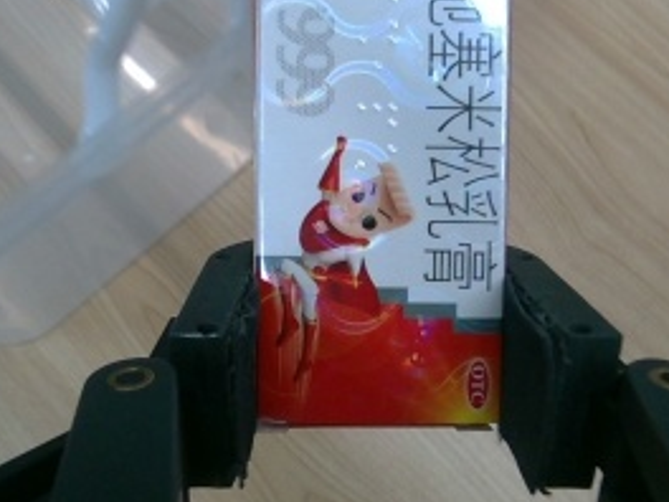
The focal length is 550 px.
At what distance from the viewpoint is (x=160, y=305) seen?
24.9 cm

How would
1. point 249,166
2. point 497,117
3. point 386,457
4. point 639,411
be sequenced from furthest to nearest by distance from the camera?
point 249,166, point 386,457, point 497,117, point 639,411

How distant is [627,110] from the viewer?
0.950 feet

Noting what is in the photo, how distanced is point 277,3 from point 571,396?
73mm

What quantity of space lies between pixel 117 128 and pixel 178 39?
0.188 ft

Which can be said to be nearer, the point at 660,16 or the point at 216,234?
the point at 216,234

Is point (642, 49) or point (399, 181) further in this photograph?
point (642, 49)

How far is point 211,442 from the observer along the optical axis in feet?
0.247

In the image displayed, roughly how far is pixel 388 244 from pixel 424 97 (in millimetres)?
24

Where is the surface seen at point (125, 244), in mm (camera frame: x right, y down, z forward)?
(-98, -3, 254)

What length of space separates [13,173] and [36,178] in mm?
11

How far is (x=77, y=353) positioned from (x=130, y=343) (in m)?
0.024

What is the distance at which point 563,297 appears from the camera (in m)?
0.083

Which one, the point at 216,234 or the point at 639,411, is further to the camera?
the point at 216,234

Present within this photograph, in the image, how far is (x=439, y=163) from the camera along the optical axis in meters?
0.089

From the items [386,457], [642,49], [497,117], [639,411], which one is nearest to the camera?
[639,411]

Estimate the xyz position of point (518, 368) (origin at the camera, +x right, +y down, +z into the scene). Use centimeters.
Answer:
(2.8, 1.8, 8.5)

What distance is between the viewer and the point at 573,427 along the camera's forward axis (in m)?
0.076

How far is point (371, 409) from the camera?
90 mm

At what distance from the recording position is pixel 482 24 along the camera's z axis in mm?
88

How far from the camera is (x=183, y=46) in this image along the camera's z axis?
0.923 ft

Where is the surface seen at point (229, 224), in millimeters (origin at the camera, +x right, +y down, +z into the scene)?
(-50, -13, 261)

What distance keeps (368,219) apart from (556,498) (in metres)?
0.209
